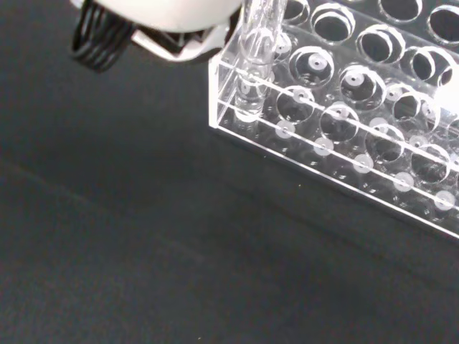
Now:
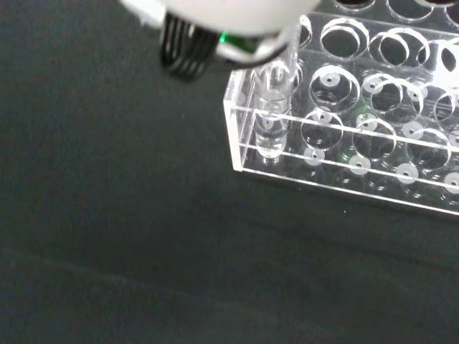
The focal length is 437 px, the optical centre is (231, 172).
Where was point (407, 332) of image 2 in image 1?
[325, 301]
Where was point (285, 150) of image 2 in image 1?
[260, 116]
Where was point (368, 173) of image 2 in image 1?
[329, 155]
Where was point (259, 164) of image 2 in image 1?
[234, 125]
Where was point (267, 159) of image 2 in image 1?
[243, 122]
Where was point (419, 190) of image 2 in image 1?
[372, 181]
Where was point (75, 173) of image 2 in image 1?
[61, 93]
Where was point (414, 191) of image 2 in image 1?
[366, 181]
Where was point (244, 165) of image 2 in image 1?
[220, 123]
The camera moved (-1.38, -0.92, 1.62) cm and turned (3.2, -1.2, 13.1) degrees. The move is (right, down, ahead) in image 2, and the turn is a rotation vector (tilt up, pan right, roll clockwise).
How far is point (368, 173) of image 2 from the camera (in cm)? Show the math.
Match in image 1: (329, 155)
Lens distortion: small
Without the rotation = (329, 155) rotated by (-3.2, 1.2, -13.1) degrees = (335, 156)
Disparity in x = 335 - 368 = -33 px
Pixels from centre = 335 - 231 = 104 px
Depth = (focal length * move right - pixels from centre * move ahead) / disparity = (437 * (-1.38) - 104 * 1.62) / (-33) = (-603.06 - 168.48) / (-33) = -771.54 / (-33) = 23.4 cm
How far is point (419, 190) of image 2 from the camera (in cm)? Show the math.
Match in image 1: (372, 181)
Lens distortion: small
Without the rotation = (372, 181) rotated by (-3.2, 1.2, -13.1) degrees = (383, 172)
Disparity in x = 383 - 419 = -36 px
Pixels from centre = 383 - 231 = 152 px
Depth = (focal length * move right - pixels from centre * move ahead) / disparity = (437 * (-1.38) - 152 * 1.62) / (-36) = (-603.06 - 246.24) / (-36) = -849.3 / (-36) = 23.6 cm
